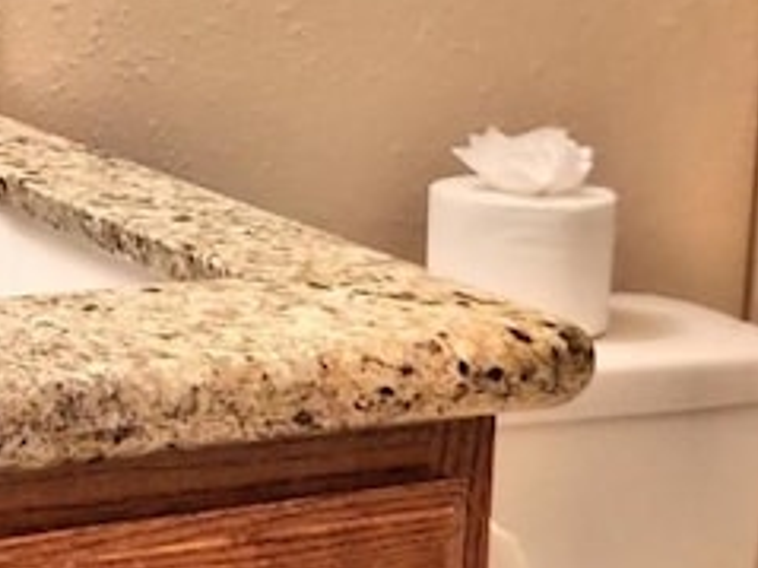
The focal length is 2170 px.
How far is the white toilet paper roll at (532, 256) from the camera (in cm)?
143.1
